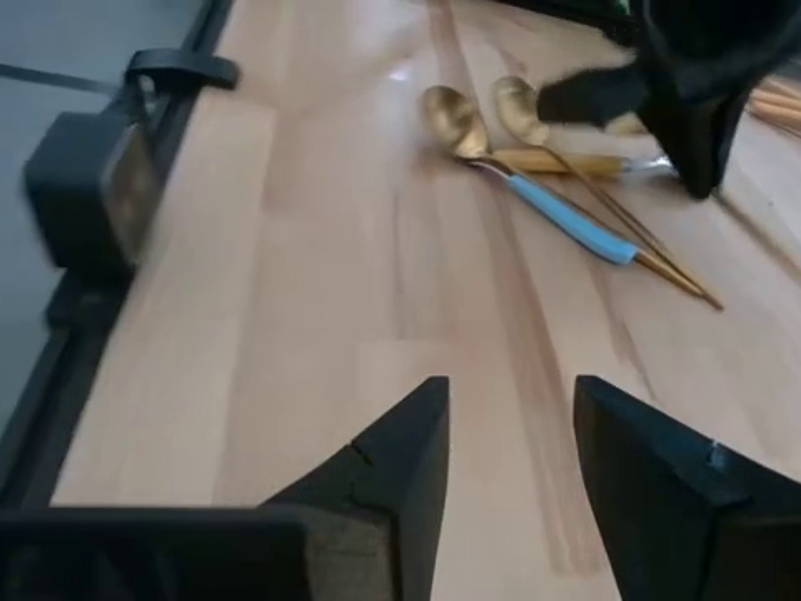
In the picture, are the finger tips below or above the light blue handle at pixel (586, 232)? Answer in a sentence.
In the picture, the finger tips are below the light blue handle at pixel (586, 232).
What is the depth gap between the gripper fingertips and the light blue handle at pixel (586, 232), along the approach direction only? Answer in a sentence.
The light blue handle at pixel (586, 232) lies ahead of the gripper tips, along the gripper axis, by 0.214 m.
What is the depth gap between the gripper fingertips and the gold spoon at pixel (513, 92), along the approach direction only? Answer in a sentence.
The gold spoon at pixel (513, 92) lies ahead of the gripper tips, along the gripper axis, by 0.288 m.
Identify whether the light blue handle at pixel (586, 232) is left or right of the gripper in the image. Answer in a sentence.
In this image, the light blue handle at pixel (586, 232) sits on the gripper's right.
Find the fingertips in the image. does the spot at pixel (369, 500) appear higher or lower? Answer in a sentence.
In the image, the spot at pixel (369, 500) appears lower than the fingertips.
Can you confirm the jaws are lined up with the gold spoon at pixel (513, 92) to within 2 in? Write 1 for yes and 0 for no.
0
